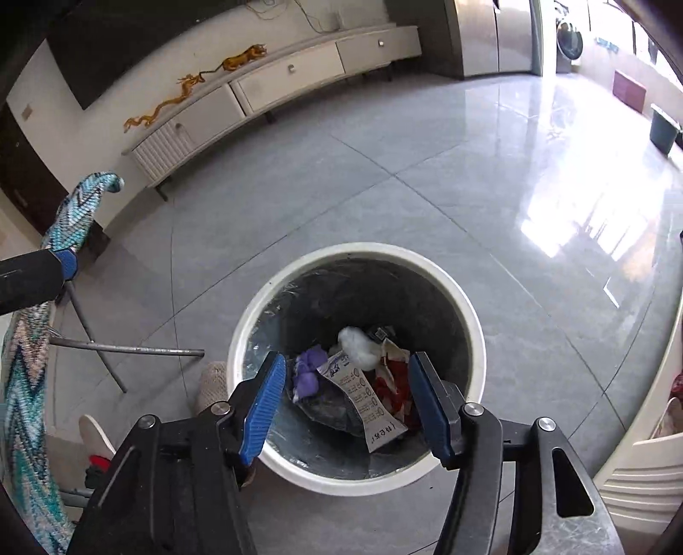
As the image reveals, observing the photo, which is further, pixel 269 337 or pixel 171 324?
pixel 171 324

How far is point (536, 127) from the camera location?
0.740 metres

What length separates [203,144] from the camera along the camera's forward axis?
1.041m

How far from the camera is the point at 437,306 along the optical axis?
0.814 feet

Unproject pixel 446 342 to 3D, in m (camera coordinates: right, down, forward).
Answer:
(0.100, 0.052, 0.249)

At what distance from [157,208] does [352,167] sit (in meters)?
1.102

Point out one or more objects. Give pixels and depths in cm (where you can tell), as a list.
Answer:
- clear plastic bag (359, 342)
- white-rimmed trash bin (474, 333): 19.6 cm
- purple bag (310, 376): 30.3 cm
- printed wrapper (363, 399): 27.6 cm
- grey tiled floor (427, 179): 67.8 cm

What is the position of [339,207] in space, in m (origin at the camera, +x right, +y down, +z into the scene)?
(-0.020, -0.228, 0.698)

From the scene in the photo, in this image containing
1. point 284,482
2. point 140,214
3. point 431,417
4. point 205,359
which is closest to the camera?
point 431,417

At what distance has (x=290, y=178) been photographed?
84.7cm

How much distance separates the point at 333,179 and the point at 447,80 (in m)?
1.157

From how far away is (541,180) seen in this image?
1.925ft

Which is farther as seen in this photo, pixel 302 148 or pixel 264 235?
pixel 302 148

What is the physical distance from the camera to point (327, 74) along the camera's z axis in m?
1.063

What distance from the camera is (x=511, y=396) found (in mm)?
364

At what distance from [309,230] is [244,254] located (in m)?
0.201

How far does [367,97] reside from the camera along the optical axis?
1.119m

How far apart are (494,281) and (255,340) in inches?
18.08
